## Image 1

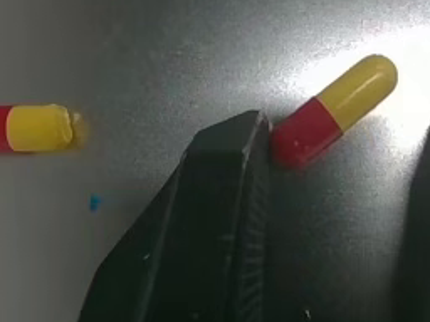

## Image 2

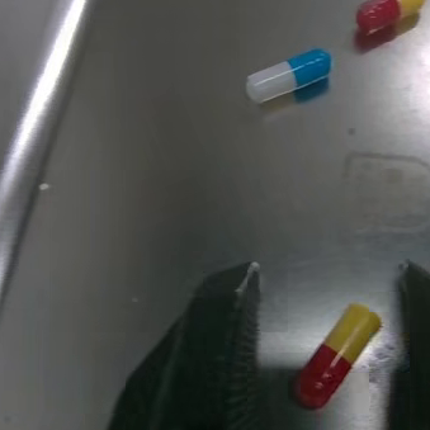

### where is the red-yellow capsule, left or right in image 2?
right

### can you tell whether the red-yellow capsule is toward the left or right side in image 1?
right

